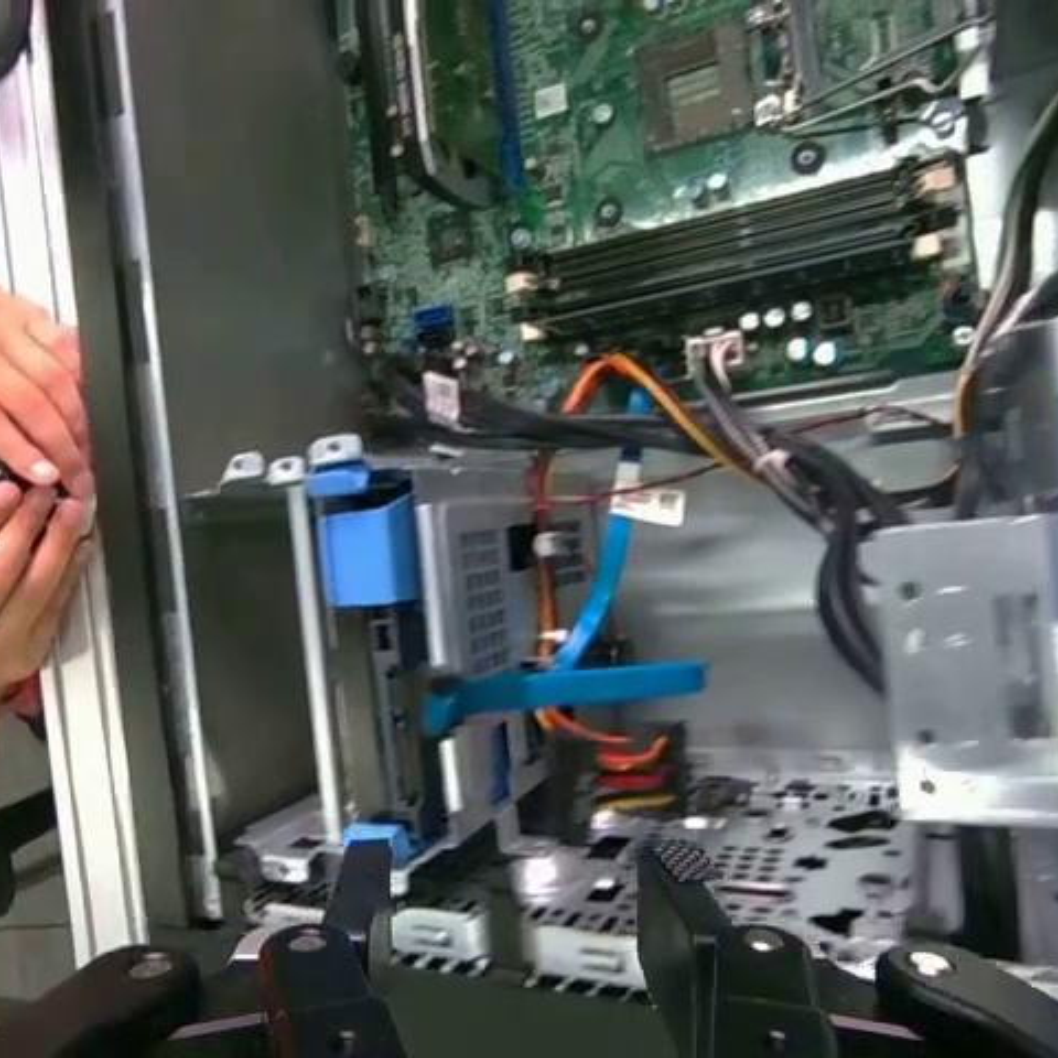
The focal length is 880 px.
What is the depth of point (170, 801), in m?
0.267
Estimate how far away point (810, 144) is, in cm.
31.4
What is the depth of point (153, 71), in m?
0.280
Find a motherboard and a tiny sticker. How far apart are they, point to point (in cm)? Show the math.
Motherboard: at (651, 177), depth ≈ 34.3 cm
Tiny sticker: at (651, 505), depth ≈ 30.6 cm
Gap across the image ≈ 13.1 cm
Depth gap = 34.3 - 30.6 = 3.7 cm
Straight-line distance = sqrt(gap across the image^2 + depth gap^2) = sqrt(13.1^2 + 3.7^2) = 13.6 cm
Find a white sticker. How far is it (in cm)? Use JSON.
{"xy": [439, 386], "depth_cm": 30.7}
